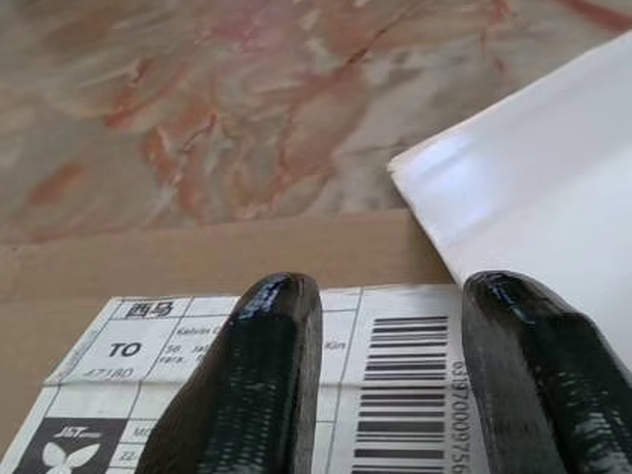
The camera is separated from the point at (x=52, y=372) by 0.154 meters.
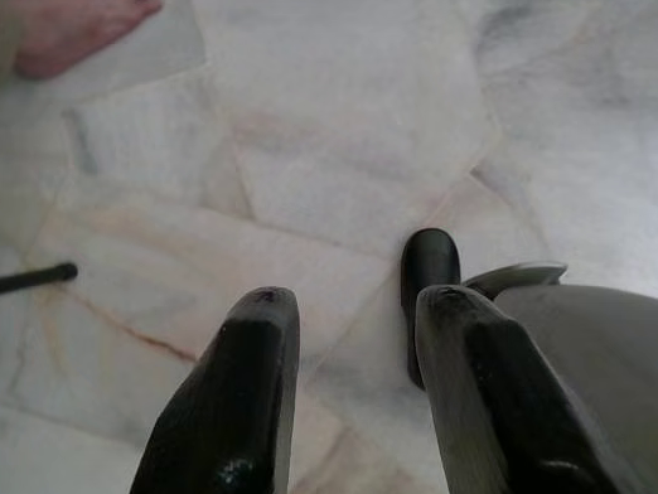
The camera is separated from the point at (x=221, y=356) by 0.070 meters.
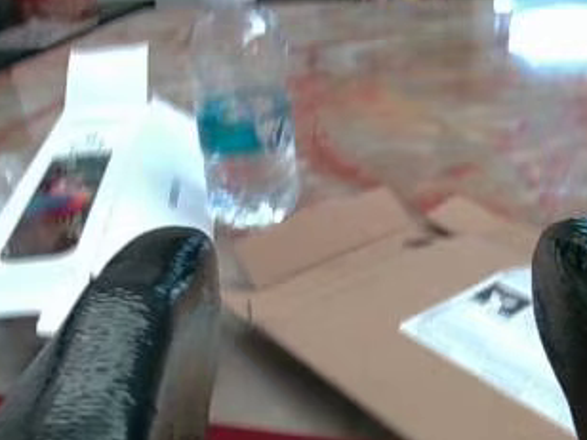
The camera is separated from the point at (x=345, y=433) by 0.280 meters.
